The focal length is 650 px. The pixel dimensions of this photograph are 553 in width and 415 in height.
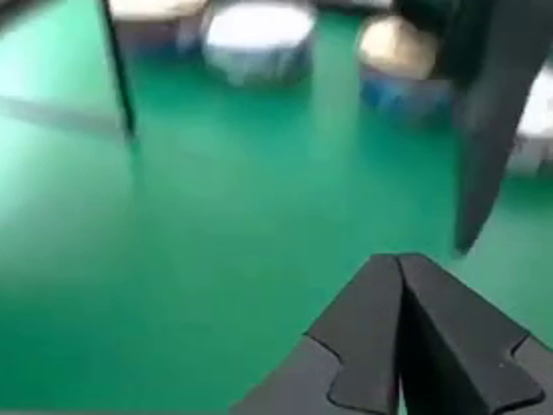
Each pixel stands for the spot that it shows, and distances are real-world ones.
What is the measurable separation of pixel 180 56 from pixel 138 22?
0.039m

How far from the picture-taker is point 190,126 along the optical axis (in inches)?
16.95

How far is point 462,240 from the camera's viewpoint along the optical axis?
18.1 cm

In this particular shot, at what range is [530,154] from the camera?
0.369 m

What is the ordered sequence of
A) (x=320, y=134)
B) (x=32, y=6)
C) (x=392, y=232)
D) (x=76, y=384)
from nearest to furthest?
(x=76, y=384)
(x=392, y=232)
(x=320, y=134)
(x=32, y=6)

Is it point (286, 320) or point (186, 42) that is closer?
point (286, 320)

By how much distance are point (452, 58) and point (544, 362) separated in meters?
0.171

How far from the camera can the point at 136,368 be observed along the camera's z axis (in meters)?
0.291

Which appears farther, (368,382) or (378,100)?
(378,100)

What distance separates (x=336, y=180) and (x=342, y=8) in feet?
0.749

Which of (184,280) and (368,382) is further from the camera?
(184,280)

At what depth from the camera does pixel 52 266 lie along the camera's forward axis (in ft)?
1.116

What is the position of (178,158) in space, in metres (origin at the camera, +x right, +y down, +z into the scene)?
(-0.059, -0.031, 0.406)

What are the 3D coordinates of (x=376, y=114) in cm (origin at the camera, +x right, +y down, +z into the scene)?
(6.9, -6.4, 43.6)

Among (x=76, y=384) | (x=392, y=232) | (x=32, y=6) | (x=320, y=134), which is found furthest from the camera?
(x=32, y=6)

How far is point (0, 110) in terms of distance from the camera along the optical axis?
1.488 feet

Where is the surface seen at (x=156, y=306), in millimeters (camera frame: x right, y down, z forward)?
(-56, 46, 317)

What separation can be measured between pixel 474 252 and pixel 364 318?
0.272 m

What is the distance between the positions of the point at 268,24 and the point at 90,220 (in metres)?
0.202

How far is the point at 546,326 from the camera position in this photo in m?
0.295

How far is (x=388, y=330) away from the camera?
7.5 cm

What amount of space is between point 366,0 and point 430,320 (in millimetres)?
501

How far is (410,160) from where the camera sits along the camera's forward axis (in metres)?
0.396
